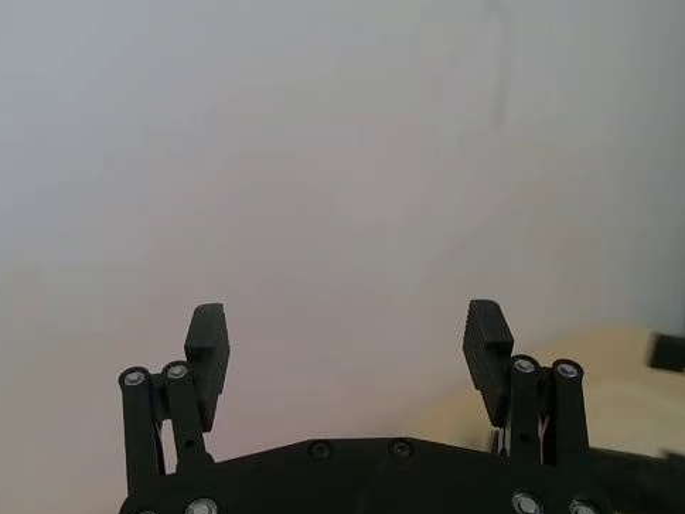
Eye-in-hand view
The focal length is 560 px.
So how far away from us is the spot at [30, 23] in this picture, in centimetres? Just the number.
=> 31.2
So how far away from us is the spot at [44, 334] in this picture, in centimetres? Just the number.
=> 36.6
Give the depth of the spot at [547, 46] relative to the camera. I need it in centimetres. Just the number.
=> 51.0
